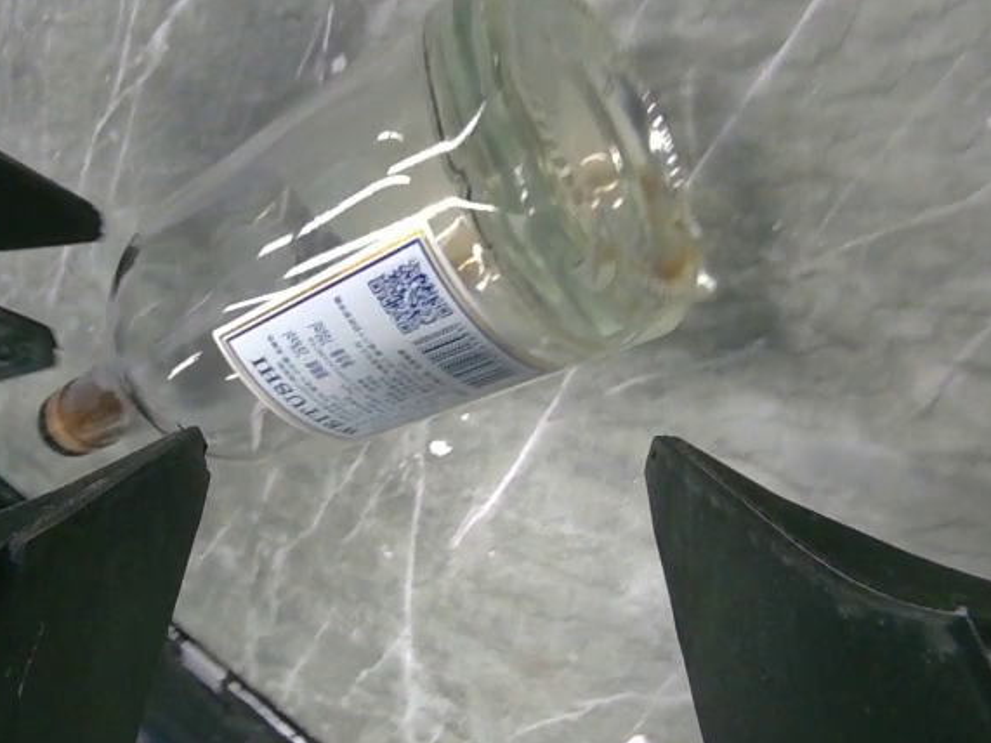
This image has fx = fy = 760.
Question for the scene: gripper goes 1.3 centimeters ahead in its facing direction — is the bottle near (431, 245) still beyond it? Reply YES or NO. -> YES.
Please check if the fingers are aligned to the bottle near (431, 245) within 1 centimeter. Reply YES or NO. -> NO.
